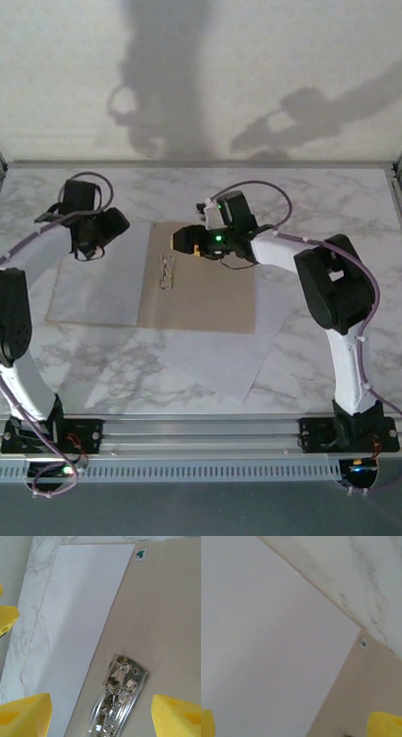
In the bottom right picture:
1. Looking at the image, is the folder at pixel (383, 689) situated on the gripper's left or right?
right
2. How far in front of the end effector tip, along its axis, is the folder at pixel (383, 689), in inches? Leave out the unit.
4.7
